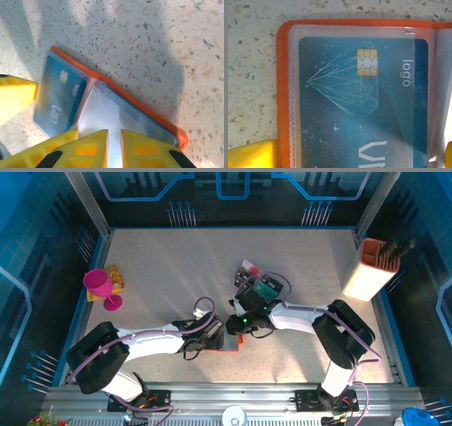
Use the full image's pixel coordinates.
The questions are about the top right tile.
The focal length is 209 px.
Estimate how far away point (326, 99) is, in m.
0.090
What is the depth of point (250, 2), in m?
0.091
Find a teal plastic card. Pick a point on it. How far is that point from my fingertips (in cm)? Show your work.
Where the fingertips would meet: pixel (362, 152), depth ≈ 9.3 cm
Teal plastic card: pixel (349, 108), depth ≈ 8.8 cm
Forward = object depth − fingertip depth = 8.8 − 9.3 = -0.5 cm
Right of the fingertips ≈ -0.6 cm
Down from the fingertips ≈ -2.0 cm
Straight-line distance = √(forward² + right² + down²) = √((-0.5)² + (-0.6)² + (-2.0)²) = 2.1 cm
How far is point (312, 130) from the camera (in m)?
0.090
